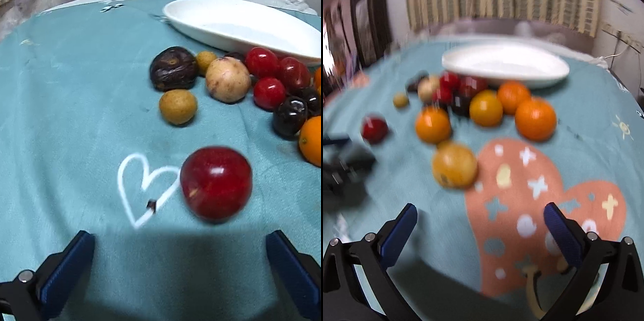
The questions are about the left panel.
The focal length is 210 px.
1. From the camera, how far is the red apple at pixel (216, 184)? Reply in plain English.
The depth is 9cm.
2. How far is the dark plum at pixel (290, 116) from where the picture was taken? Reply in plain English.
Approximately 13cm.
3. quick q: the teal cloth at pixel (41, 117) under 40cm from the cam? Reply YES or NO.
YES
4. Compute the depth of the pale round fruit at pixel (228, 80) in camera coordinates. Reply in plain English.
Close to 15cm.
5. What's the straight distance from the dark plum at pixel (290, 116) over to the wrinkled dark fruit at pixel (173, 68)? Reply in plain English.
It's about 10cm.
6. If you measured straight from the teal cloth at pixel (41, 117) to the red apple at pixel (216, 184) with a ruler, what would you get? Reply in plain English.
About 16cm.
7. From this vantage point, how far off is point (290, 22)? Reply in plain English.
Approximately 27cm.
